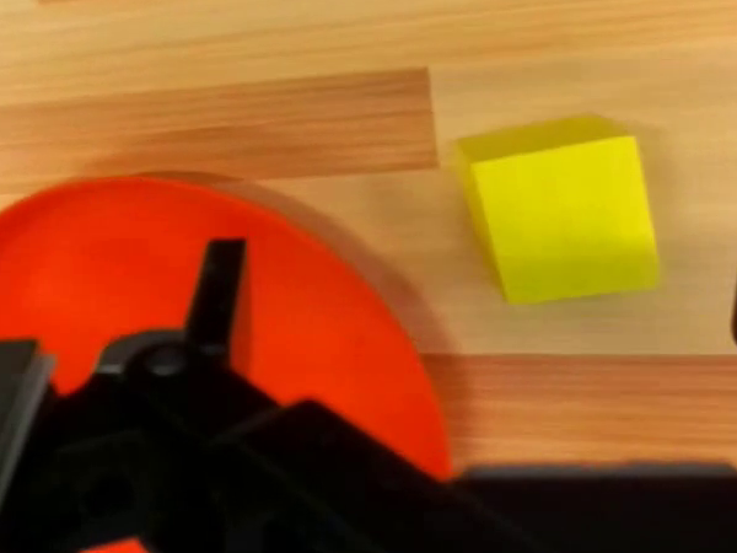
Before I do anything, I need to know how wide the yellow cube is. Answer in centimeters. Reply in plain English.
The real width of the yellow cube is roughly 4.3 cm.
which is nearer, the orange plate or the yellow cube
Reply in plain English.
Of the orange plate and the yellow cube, the camera is closer to the yellow cube.
